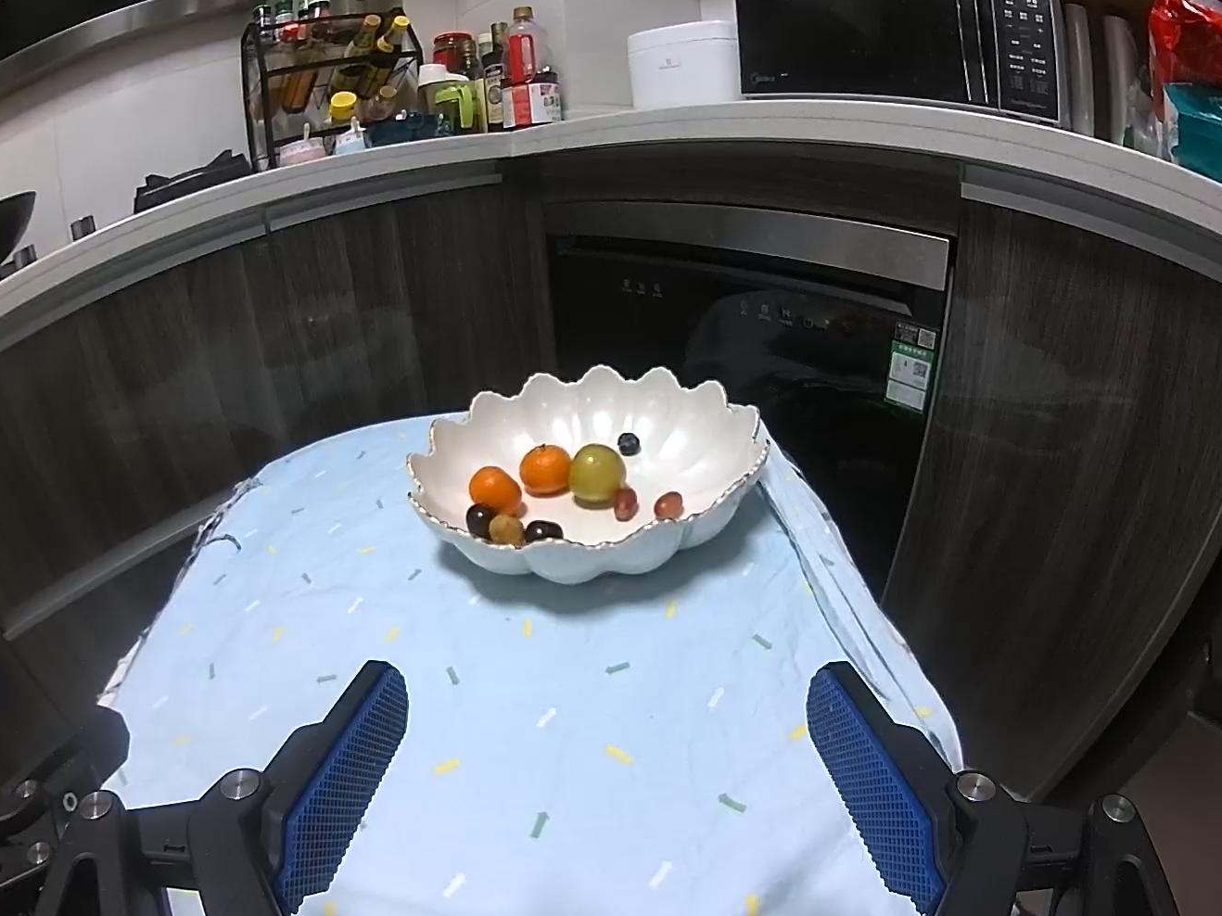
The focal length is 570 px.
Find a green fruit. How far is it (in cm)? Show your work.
Location: (596, 474)
Edges: (597, 444), (597, 504)
Apparent size = 504 - 444 = 60 px
Real size: about 4.8 cm
Depth = focal length * real size / apparent size = 570 * 4.8 / 60 = 45.6 cm
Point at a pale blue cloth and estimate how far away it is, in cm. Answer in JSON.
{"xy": [606, 855], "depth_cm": 23.1}
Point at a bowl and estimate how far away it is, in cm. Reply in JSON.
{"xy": [704, 449], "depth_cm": 48.9}
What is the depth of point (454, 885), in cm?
21.9
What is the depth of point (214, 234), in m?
0.508
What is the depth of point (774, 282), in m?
0.552
